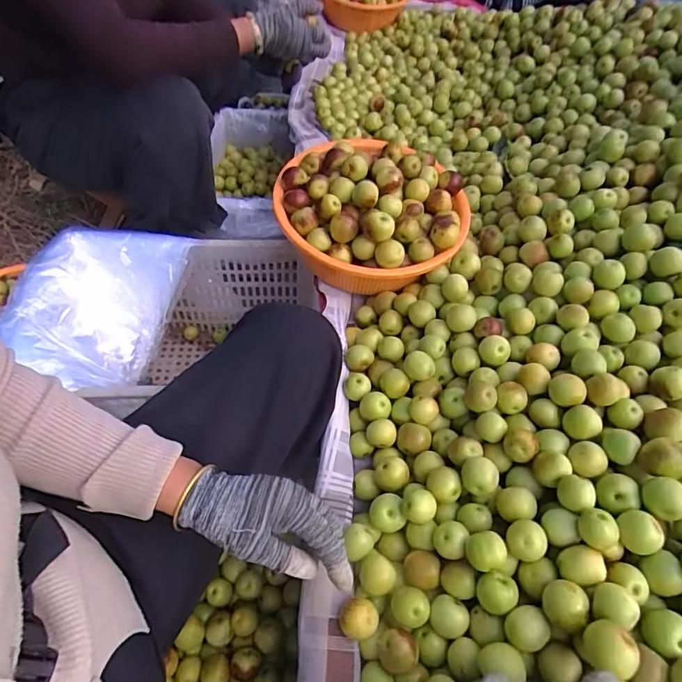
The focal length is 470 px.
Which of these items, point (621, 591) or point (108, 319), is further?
point (108, 319)

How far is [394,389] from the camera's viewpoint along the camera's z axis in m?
0.543

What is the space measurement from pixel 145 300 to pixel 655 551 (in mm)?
849

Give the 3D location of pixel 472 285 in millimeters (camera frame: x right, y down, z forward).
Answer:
(175, -74, 632)

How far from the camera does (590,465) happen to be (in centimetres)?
43.7

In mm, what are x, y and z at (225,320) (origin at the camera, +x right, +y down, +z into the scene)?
(-262, -47, 1077)

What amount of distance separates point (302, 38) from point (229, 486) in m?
0.864

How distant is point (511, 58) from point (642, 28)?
0.832 ft

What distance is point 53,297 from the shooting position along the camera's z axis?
2.575ft

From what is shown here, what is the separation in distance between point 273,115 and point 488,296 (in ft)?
3.442

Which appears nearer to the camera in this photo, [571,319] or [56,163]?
[571,319]

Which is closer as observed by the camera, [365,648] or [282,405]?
[365,648]

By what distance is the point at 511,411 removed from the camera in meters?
0.488

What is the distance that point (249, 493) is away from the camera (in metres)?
0.386

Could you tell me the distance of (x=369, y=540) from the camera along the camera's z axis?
0.440m

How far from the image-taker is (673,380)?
1.565 feet

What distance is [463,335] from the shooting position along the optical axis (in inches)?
22.39

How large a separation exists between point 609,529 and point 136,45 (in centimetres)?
93.3

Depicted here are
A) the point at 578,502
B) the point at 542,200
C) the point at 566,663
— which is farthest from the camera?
the point at 542,200

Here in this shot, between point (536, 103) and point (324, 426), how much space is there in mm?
805

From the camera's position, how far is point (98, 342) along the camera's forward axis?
35.13 inches

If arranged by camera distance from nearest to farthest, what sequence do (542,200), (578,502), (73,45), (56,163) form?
(578,502) → (542,200) → (73,45) → (56,163)

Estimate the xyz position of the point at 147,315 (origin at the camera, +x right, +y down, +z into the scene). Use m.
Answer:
(-0.371, -0.049, 0.907)
